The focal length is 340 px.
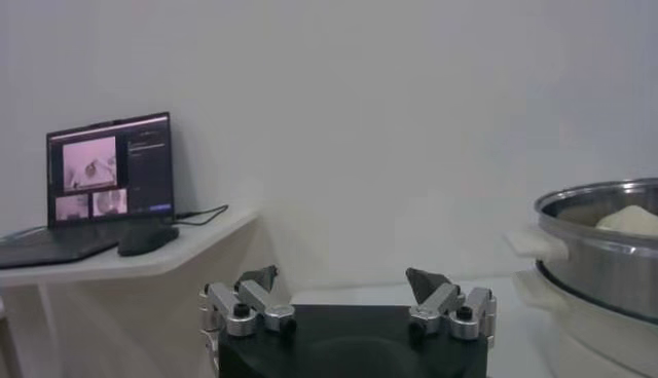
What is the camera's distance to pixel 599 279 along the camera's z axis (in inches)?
12.43

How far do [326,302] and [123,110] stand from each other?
0.689 meters

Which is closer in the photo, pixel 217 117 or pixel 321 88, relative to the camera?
pixel 321 88

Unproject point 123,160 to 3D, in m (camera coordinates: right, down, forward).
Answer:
(-0.495, -0.071, 0.803)

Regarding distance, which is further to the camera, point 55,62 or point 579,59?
point 55,62

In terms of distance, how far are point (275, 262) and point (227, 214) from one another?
6.38 inches

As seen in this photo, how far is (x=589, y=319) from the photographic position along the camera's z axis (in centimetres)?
33.3

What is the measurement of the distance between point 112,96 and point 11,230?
51.0 centimetres

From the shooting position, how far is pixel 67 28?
2.787ft

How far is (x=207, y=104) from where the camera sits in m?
0.802

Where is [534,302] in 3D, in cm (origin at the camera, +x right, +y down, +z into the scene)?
(22.8, 12.6, 37.6)

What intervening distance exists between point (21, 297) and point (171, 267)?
63.0 cm

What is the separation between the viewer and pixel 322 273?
0.795 m

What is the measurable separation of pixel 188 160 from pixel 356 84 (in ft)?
1.456

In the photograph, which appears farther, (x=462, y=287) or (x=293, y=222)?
(x=293, y=222)

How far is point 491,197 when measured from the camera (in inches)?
27.72

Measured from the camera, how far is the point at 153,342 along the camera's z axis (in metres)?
0.914

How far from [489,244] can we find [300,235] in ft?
1.366

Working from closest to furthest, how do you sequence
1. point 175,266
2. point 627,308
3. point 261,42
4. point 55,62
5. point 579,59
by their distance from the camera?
point 627,308 → point 175,266 → point 579,59 → point 261,42 → point 55,62

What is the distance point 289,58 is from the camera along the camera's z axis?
0.750 m

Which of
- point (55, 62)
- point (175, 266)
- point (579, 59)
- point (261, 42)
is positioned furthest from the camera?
point (55, 62)

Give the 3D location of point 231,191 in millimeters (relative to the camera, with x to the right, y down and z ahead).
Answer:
(-238, 3, 816)

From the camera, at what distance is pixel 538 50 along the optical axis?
25.83 inches
